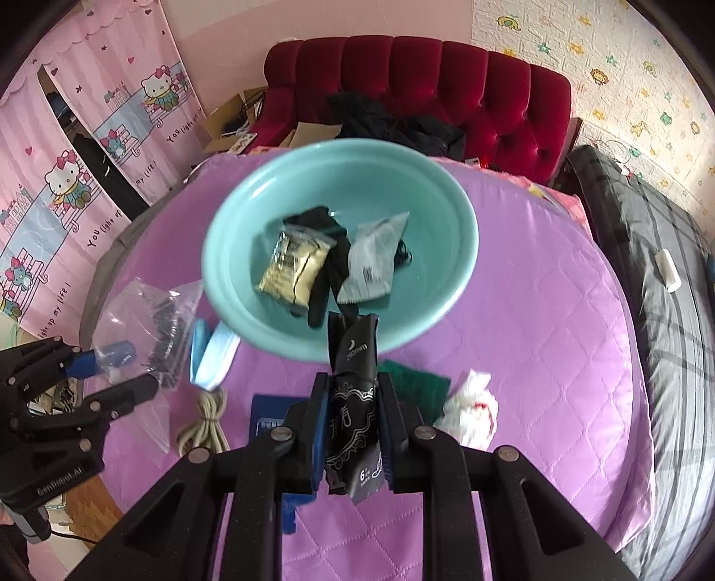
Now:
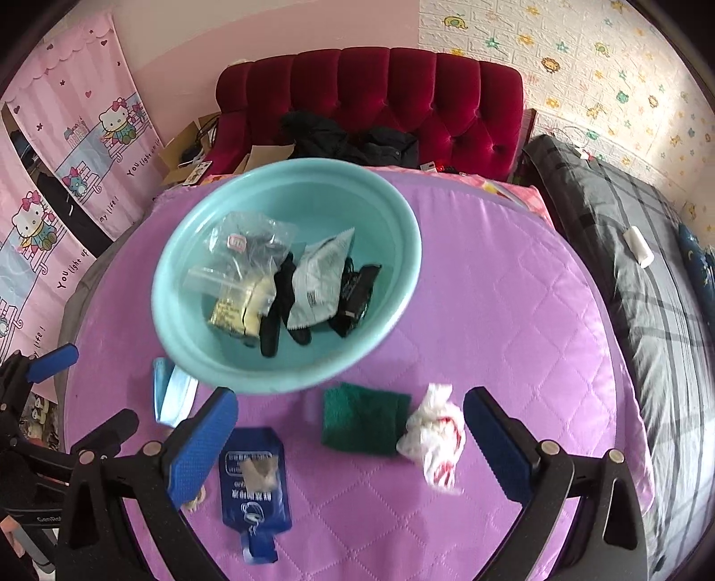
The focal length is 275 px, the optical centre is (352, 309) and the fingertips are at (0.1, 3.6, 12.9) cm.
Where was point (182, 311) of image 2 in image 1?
[232, 274]
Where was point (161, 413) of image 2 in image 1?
[196, 374]
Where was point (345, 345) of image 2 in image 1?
[396, 324]
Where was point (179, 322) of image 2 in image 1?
[229, 284]
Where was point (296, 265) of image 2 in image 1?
[351, 241]
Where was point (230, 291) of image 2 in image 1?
[282, 259]
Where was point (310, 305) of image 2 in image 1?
[365, 281]
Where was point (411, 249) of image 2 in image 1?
[469, 239]
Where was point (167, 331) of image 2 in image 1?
[218, 291]
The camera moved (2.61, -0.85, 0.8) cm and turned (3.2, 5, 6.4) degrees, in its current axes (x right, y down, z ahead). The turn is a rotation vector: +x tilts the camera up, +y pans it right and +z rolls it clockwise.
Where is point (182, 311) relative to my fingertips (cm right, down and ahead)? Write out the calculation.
In image 1: (232, 274)
Lens distortion: too large to triangulate
Depth ≈ 24.6 cm
Right of the camera ≈ -17.6 cm
Down from the camera ≈ 0.2 cm
Offset = (right, down, depth) - fingertips = (-17.6, 0.2, 24.6) - (0.1, 3.6, 12.9) = (-17.7, -3.4, 11.7) cm
Between the fingers? no
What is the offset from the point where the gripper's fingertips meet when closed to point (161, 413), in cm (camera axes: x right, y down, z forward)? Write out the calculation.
In image 1: (196, 374)
Lens distortion: too large to triangulate
Depth ≈ 22.4 cm
Right of the camera ≈ -20.3 cm
Down from the camera ≈ 10.9 cm
Offset = (right, down, depth) - fingertips = (-20.3, 10.9, 22.4) - (0.1, 3.6, 12.9) = (-20.4, 7.3, 9.5) cm
Between the fingers? no
